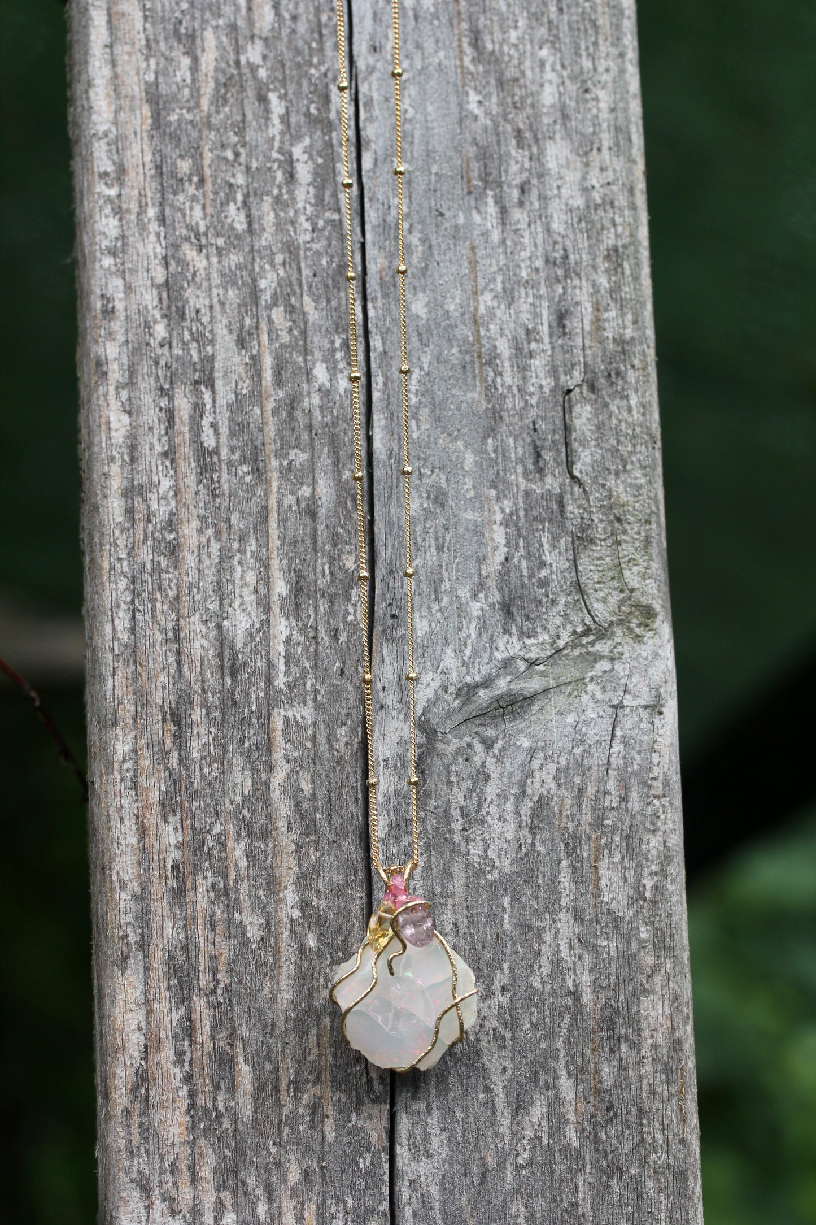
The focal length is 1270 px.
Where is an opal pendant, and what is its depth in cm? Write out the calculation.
Location: (405, 987)
Opposite edges: (398, 872), (408, 1071)
Size in the image = √((408 - 398)² + (1071 - 872)²) = 199 px
Physical size ≈ 3.1 cm
Distance = focal length · physical size / size in the image = 1270 · 3.1 / 199 = 19.8 cm
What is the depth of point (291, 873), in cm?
20.2
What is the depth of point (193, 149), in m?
0.21
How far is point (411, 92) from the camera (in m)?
0.22
